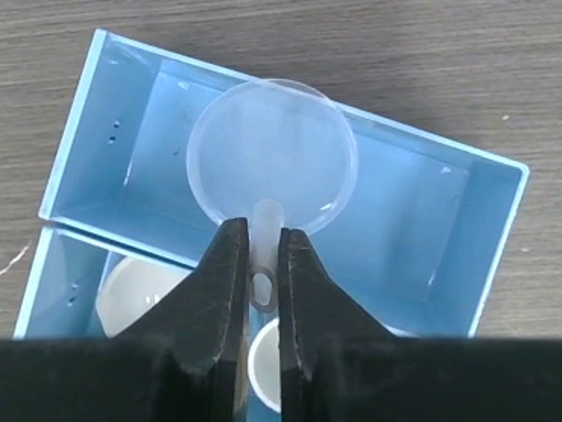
viewer distance to the spot at pixel (418, 76):
28 centimetres
the spot at pixel (63, 82) z distance from camera:
29 centimetres
Euclidean distance the spot at pixel (556, 8) to the spot at pixel (418, 76):
7 centimetres
front-most of the spot at pixel (233, 362), the spot at pixel (412, 49):
the spot at pixel (233, 362)
the spot at pixel (445, 91) distance from lens:
28 centimetres
camera depth of the spot at pixel (9, 287):
31 centimetres
the spot at pixel (556, 8) observed depth:
27 centimetres
